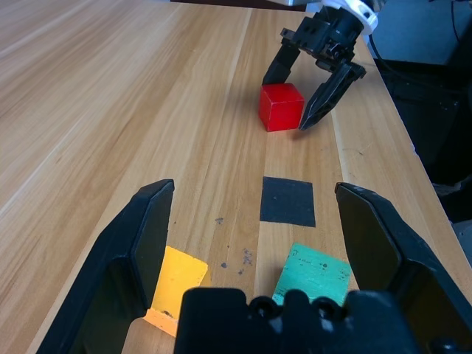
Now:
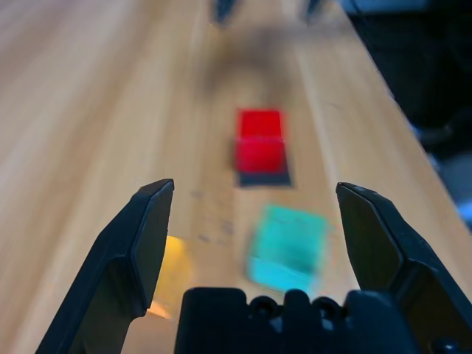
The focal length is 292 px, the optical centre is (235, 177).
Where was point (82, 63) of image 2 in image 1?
[124, 76]
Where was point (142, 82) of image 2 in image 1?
[179, 103]
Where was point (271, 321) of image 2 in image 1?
on the gripper
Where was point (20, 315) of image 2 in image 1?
[38, 315]
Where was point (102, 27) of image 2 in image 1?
[146, 46]
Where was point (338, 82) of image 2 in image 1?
[365, 131]
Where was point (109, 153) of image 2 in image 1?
[140, 168]
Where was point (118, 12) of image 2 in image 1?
[162, 33]
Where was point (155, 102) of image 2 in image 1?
[189, 124]
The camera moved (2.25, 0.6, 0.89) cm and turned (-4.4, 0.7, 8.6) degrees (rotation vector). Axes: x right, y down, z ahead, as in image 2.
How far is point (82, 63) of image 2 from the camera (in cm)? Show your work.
Match in image 1: (124, 76)
Lens distortion: small
With the camera's turn undone = (124, 76) rotated by (4.4, -0.7, -8.6) degrees = (101, 69)
Shift in x = 101 - 82 = 19 px
Pixels from centre = 101 - 235 = -134 px
Depth = (focal length * move right - pixels from centre * move ahead) / shift = (292 * 2.25 - (-134) * 0.89) / 19 = (657 - (-119.26)) / 19 = 776.26 / 19 = 40.9 cm
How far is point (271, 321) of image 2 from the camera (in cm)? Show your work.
Match in image 1: it moves with the camera, so can't triangulate
Depth ~ 5.9 cm
